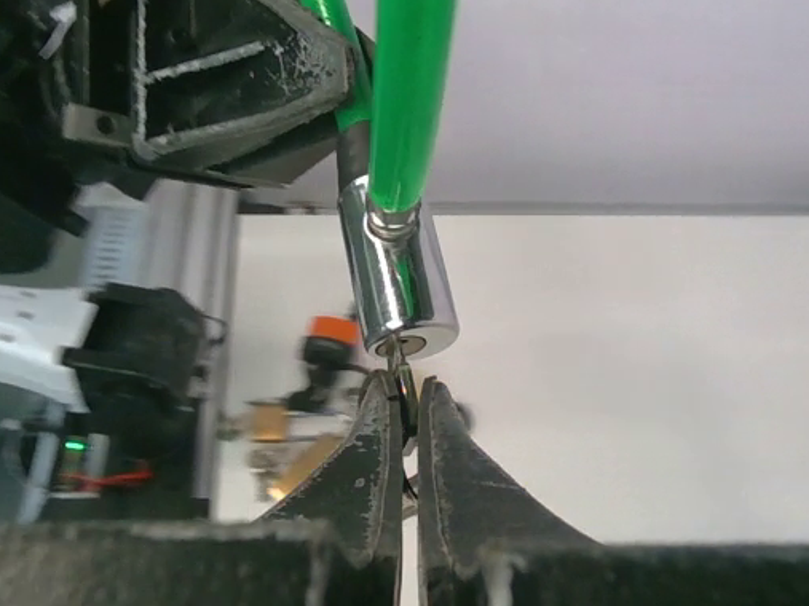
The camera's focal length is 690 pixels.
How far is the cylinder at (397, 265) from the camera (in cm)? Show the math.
Actual size ≈ 1.9 cm
Opposite edges: (352, 277), (440, 255)
Size in the image = √((440 − 352)² + (277 − 255)²) = 91 px
Distance = focal length × actual size / size in the image = 690 × 1.9 / 91 = 14.4 cm
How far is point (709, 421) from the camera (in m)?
0.599
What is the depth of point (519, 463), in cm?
55.9
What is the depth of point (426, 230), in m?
0.151
